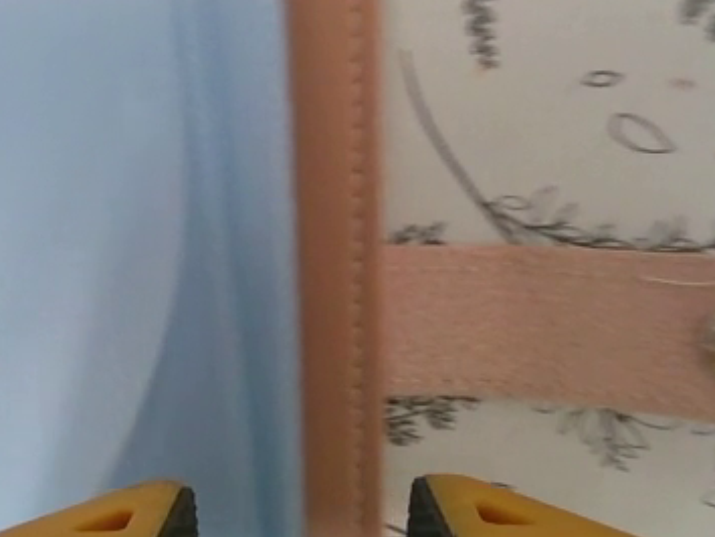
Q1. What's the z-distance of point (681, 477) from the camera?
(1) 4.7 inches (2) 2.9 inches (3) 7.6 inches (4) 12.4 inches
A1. (1) 4.7 inches

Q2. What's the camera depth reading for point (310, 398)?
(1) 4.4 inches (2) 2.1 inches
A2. (1) 4.4 inches

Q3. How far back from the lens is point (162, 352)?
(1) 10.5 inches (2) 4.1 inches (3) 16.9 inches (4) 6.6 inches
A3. (2) 4.1 inches

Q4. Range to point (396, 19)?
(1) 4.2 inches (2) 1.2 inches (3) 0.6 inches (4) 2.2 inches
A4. (1) 4.2 inches

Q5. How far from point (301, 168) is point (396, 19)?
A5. 0.9 inches.

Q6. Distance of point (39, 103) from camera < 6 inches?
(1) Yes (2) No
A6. (1) Yes

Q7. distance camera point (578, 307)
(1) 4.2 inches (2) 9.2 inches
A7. (1) 4.2 inches

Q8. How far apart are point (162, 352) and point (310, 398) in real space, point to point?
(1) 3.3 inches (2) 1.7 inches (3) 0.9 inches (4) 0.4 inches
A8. (3) 0.9 inches

